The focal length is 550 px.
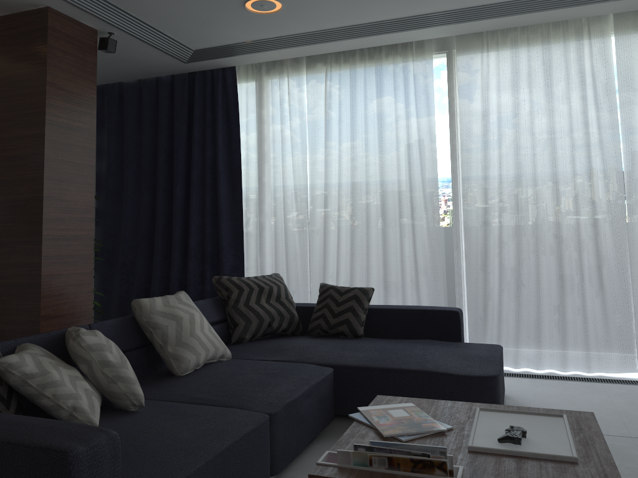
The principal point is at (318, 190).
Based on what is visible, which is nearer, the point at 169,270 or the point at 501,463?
the point at 501,463

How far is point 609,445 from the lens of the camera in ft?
8.42

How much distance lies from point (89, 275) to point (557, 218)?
3358 millimetres

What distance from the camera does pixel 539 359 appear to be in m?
3.95

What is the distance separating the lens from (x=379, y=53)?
461 cm

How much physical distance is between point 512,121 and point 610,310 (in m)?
1.51

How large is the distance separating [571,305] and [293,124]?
262 cm

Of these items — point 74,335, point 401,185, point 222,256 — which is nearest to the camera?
point 74,335

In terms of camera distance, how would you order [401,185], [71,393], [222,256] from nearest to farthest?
[71,393] < [401,185] < [222,256]

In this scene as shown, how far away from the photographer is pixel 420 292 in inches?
170

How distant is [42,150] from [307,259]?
2.21 m

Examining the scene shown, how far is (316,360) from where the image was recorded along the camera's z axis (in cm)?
308

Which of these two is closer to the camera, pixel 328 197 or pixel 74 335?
pixel 74 335

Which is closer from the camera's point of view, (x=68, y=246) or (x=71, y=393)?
(x=71, y=393)

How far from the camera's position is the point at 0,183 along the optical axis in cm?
365

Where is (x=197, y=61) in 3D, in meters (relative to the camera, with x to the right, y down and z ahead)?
(-1.06, -1.12, 4.78)

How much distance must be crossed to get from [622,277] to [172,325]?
3042mm

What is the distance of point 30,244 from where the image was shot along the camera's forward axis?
3.53 m

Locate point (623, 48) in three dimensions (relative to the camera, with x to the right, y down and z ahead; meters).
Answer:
(2.18, -1.02, 3.95)

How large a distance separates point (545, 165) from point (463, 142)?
62 cm

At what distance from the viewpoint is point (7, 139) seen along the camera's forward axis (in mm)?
3666

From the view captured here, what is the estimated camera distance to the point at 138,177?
5.28 metres

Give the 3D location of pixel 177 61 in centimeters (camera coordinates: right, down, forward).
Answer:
(-124, -112, 480)
